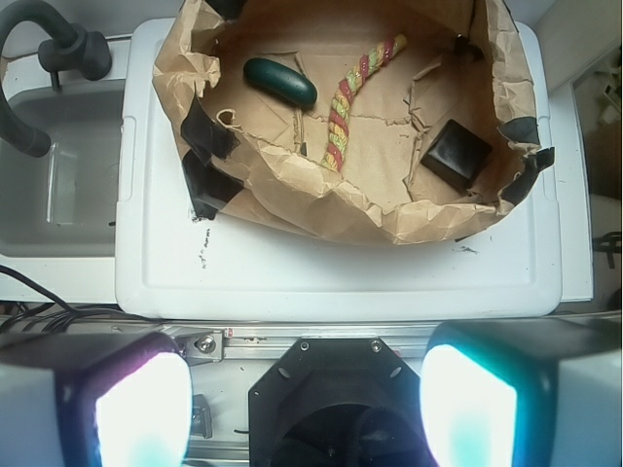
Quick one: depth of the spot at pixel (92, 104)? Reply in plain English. The camera is separated from the spot at pixel (92, 104) by 35.6 cm.
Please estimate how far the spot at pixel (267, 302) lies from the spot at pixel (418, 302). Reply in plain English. A straight line from the spot at pixel (267, 302) to the spot at pixel (418, 302) would be 14.6 cm long.
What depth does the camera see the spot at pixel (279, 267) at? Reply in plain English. The spot at pixel (279, 267) sits 31.4 cm from the camera.
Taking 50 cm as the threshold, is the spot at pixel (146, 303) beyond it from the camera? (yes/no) No.
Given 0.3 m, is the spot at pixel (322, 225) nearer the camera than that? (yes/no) Yes.
